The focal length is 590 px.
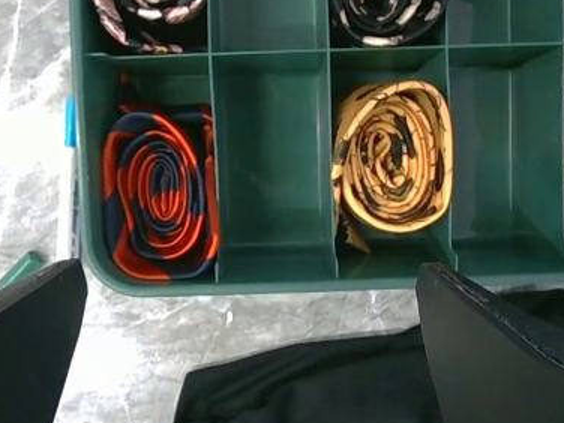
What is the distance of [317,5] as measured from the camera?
0.35 meters

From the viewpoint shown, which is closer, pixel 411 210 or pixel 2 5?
pixel 411 210

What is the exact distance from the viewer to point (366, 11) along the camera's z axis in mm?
321

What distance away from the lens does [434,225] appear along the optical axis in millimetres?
325

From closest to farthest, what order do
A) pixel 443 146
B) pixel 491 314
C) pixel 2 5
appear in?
pixel 491 314
pixel 443 146
pixel 2 5

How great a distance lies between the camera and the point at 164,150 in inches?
12.76

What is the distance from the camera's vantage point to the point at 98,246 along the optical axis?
289 mm

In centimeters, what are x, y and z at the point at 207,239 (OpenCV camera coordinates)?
(-3.7, 1.4, 29.7)

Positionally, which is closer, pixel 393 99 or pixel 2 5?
pixel 393 99

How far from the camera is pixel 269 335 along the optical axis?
375 mm

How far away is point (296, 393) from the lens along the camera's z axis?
1.152 ft

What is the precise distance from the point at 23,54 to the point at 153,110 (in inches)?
4.64

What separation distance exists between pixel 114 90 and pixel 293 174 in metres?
0.12

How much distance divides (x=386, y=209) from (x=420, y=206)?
18 mm

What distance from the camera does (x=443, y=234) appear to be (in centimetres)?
31.1

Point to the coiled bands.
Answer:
[392, 161]

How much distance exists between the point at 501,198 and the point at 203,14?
211mm

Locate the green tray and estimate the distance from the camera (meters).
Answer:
(264, 161), 0.362 meters

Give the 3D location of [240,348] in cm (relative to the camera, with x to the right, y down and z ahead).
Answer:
(-2.6, 8.7, 37.5)
